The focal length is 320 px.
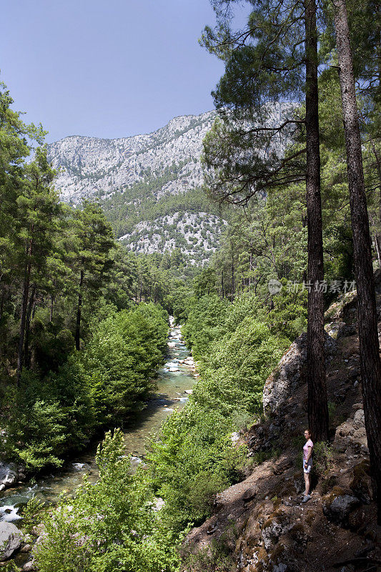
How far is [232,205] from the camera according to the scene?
987cm

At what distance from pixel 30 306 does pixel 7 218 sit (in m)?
6.52

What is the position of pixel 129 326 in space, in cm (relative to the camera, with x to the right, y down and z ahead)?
(-545, 362, 2909)

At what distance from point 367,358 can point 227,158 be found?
20.4ft

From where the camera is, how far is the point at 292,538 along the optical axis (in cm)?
587

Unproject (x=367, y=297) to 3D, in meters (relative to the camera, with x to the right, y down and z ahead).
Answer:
(3.03, 0.20, 5.55)

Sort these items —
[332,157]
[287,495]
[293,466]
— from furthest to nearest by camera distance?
[332,157]
[293,466]
[287,495]

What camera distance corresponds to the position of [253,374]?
1616 cm

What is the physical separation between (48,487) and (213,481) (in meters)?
8.93

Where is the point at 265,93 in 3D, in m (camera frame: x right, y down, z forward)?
(1.84, -4.71, 7.94)

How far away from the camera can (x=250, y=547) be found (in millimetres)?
6484

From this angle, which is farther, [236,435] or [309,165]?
[236,435]

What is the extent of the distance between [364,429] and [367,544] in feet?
8.48

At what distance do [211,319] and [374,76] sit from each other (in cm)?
2605

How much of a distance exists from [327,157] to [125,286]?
4728cm

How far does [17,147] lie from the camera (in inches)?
685

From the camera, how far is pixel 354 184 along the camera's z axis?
586 centimetres

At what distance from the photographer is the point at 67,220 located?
2500 cm

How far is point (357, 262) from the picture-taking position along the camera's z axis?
5.65 m

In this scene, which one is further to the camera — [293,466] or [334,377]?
[334,377]

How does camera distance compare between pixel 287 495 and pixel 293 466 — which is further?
pixel 293 466

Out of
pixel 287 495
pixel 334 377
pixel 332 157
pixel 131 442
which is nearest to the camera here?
pixel 287 495

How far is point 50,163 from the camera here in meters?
17.9
